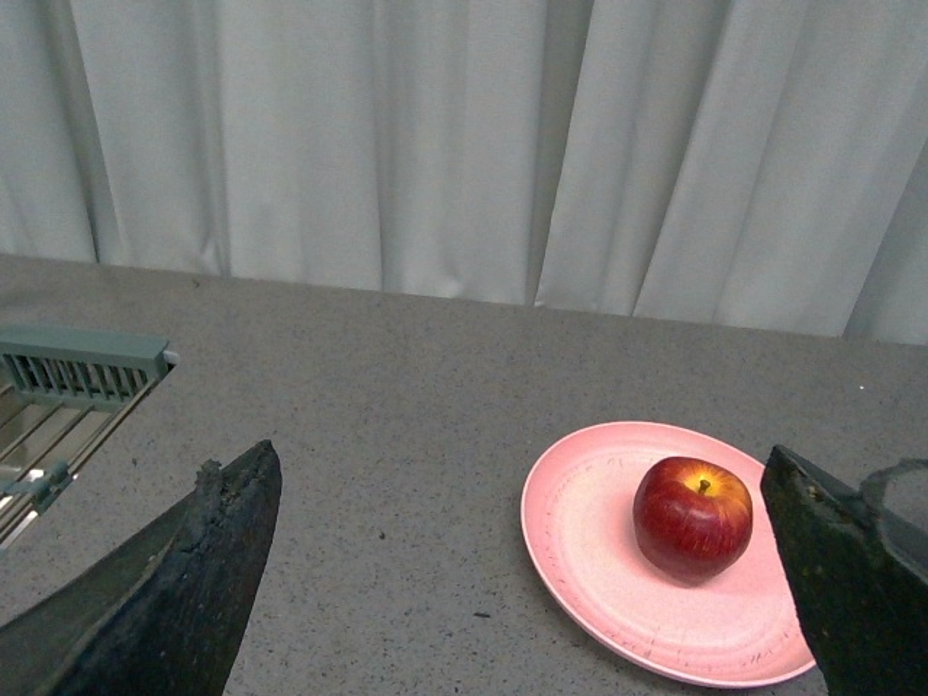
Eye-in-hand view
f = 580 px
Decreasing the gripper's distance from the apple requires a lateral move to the right.
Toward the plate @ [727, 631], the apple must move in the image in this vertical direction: down.
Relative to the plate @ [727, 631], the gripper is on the left.
